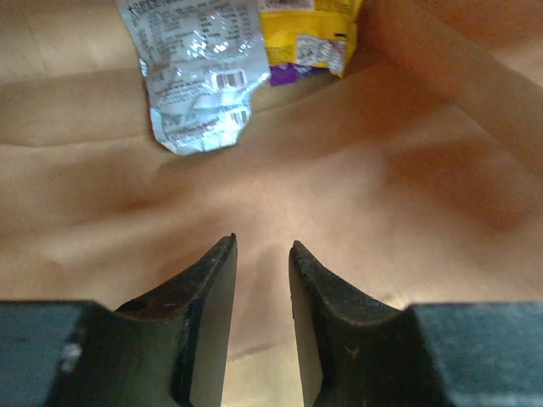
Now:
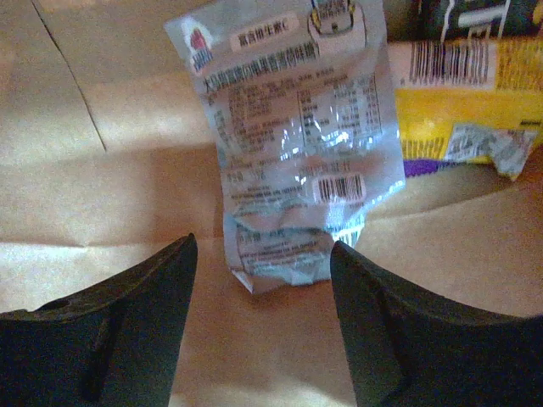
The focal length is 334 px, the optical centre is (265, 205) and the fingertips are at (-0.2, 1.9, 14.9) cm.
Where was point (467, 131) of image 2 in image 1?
[306, 41]
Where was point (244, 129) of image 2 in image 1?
[162, 40]
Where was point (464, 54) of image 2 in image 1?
out of view
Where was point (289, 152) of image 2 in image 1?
[195, 55]
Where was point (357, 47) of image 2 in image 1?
out of view
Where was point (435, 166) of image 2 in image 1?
[294, 74]
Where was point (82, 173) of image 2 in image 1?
[29, 94]
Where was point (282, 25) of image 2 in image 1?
out of view
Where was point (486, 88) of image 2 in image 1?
[310, 10]
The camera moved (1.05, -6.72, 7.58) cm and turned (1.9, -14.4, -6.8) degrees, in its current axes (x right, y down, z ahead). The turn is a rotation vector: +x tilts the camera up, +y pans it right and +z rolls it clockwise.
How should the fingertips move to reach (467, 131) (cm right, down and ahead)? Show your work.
In image 1: (306, 41)
Lens distortion: small
With the camera's turn undone = (306, 41) rotated by (-1.9, 14.4, 6.8) degrees = (415, 55)
Disparity in y = 55 - 131 = -76 px
Pixels from centre = 55 - 205 = -150 px
Depth = (focal length × move down - pixels from centre × move ahead) / disparity = (334 × (-6.72) - (-150) × 7.58) / (-76) = (-2244.48 - (-1137)) / (-76) = -1107.48 / (-76) = 14.6 cm
Right of the camera ≈ 9.0 cm
Down from the camera ≈ -3.3 cm
Offset = (right, down, depth) - fingertips = (9.0, -3.3, 14.6) - (-0.2, 1.9, 14.9) = (9.2, -5.2, -0.3) cm
Between the fingers? no
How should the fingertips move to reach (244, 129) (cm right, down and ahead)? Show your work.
In image 1: (162, 40)
Lens distortion: small
With the camera's turn undone = (162, 40) rotated by (-1.9, 14.4, 6.8) degrees = (268, 54)
Disparity in y = 54 - 129 = -75 px
Pixels from centre = 54 - 205 = -151 px
Depth = (focal length × move down - pixels from centre × move ahead) / disparity = (334 × (-6.72) - (-151) × 7.58) / (-75) = (-2244.48 - (-1144.58)) / (-75) = -1099.9 / (-75) = 14.7 cm
Right of the camera = (x - centre x) × depth / focal length = (244 - 265) × 14.7 / 334 = -0.9 cm
Down from the camera = (y - centre y) × depth / focal length = (129 - 205) × 14.7 / 334 = -3.3 cm
Offset = (right, down, depth) - fingertips = (-0.9, -3.3, 14.7) - (-0.2, 1.9, 14.9) = (-0.7, -5.2, -0.2) cm
Between the fingers? no
